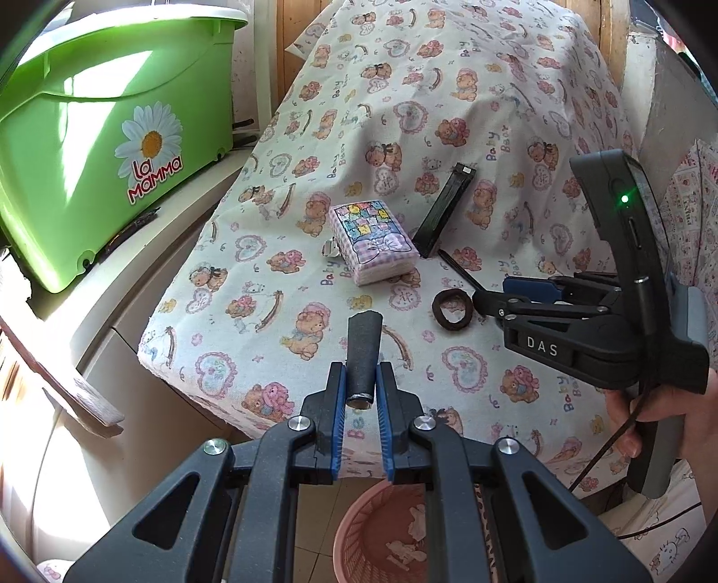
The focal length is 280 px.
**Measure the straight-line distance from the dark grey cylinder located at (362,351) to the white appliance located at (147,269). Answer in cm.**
27.4 cm

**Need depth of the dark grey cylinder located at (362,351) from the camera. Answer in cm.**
12.7 cm

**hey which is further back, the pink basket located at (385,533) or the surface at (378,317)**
the pink basket located at (385,533)

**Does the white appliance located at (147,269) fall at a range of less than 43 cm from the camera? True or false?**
true

